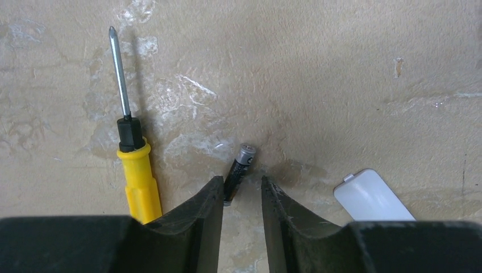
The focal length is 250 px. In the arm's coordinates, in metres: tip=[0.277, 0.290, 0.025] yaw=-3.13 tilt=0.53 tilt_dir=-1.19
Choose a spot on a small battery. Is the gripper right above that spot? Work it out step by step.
Small battery: pixel (243, 159)
Going straight down, the gripper lands at: (243, 180)
Error right in the picture ≈ 0.000 m
Error up in the picture ≈ 0.015 m
Picture right, in the arm's axes = (cos(yaw), sin(yaw)) = (cos(-3.13), sin(-3.13)) = (-1.000, -0.012)
Picture up, in the arm's axes = (-sin(yaw), cos(yaw)) = (0.012, -1.000)
Move = error right * picture right + error up * picture up = 0.000 * (-1.000, -0.012) + 0.015 * (0.012, -1.000) = (0.000, -0.015) m
Target = tip + move = (0.277, 0.290) + (0.000, -0.015) = (0.277, 0.275) m
Distance to move = sqrt(0.000^2 + (-0.015)^2) = 0.015 m
Lined up (within 0.02 m)? 0.015 < 0.02, so yes
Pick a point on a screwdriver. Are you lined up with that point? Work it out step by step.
Screwdriver: pixel (134, 147)
Going straight down, the gripper lands at: (243, 180)
Error right in the picture ≈ -0.061 m
Error up in the picture ≈ 0.023 m
Picture right, in the arm's axes = (cos(yaw), sin(yaw)) = (cos(-3.13), sin(-3.13)) = (-1.000, -0.012)
Picture up, in the arm's axes = (-sin(yaw), cos(yaw)) = (0.012, -1.000)
Move = error right * picture right + error up * picture up = -0.061 * (-1.000, -0.012) + 0.023 * (0.012, -1.000) = (0.061, -0.022) m
Target = tip + move = (0.277, 0.290) + (0.061, -0.022) = (0.338, 0.268) m
Distance to move = sqrt(0.061^2 + (-0.022)^2) = 0.065 m
Lined up (within 0.02 m)? 0.065 >= 0.02, so no
